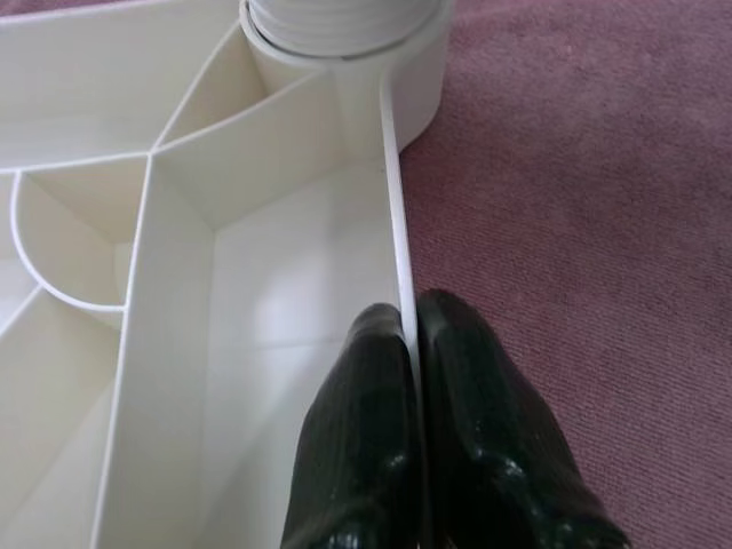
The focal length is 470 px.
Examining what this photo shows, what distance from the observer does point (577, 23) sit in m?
0.158

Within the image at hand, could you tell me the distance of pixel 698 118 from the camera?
13.7 cm

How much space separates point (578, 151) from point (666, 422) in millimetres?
78

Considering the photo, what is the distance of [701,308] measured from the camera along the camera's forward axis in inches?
4.48

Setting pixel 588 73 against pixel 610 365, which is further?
pixel 588 73

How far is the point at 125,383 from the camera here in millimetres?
104

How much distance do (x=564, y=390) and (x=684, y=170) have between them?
0.073 metres

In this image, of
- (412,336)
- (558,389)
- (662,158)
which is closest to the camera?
(412,336)

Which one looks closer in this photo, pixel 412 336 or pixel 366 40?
pixel 412 336

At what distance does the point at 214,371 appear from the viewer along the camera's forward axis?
132 millimetres

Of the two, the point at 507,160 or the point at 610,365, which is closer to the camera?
the point at 610,365

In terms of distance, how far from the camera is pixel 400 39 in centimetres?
13.1

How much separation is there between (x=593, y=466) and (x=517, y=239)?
0.059 meters

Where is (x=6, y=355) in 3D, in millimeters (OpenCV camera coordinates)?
(-93, 21, 118)

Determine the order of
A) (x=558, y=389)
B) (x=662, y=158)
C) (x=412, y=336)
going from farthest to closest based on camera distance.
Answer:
1. (x=662, y=158)
2. (x=558, y=389)
3. (x=412, y=336)

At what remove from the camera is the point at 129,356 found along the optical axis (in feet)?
0.351

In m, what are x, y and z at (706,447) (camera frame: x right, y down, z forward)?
(0.071, 0.037, 0.099)

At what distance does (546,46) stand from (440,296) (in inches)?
4.52

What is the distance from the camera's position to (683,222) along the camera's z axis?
12.4 centimetres

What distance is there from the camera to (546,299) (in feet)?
0.394

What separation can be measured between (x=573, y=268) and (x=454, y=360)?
0.071 m

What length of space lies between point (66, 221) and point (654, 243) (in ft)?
0.553

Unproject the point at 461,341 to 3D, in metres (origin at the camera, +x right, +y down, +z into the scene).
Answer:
(0.013, 0.010, 0.070)
